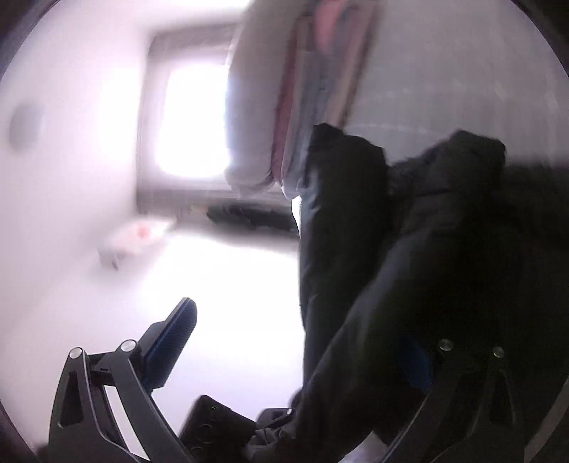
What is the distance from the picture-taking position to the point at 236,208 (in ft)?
7.678

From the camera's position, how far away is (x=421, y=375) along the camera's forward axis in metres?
0.057

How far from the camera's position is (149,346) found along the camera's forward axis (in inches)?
2.66

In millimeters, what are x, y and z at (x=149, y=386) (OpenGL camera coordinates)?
(-50, -54, -55)

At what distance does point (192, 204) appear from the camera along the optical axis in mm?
2377

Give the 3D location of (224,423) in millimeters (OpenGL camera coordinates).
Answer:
(-66, -200, -169)

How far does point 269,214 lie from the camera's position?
2.348 meters

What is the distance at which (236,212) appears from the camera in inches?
92.75

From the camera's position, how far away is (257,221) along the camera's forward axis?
7.799 feet

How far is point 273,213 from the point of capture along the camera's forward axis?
7.679 ft

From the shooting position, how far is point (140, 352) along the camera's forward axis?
6.3 centimetres

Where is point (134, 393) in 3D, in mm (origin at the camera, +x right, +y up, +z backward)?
(-45, -46, -42)
